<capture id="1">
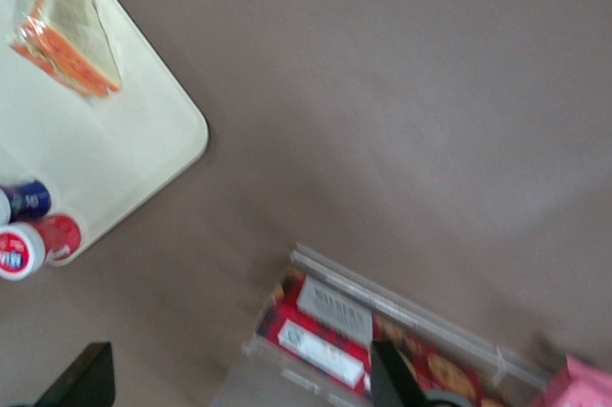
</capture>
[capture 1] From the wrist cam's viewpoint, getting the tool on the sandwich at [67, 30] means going up.
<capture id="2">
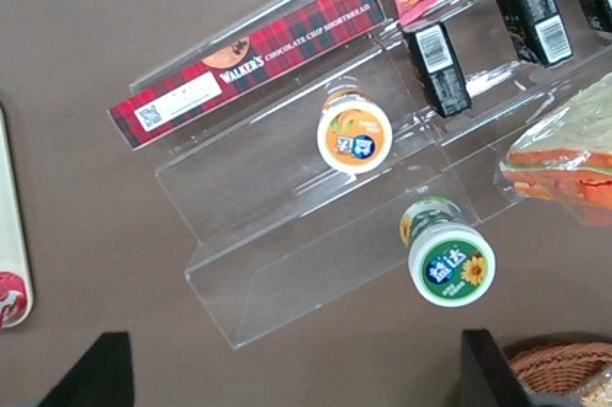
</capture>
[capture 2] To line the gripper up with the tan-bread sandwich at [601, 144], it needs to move 0.17 m right.
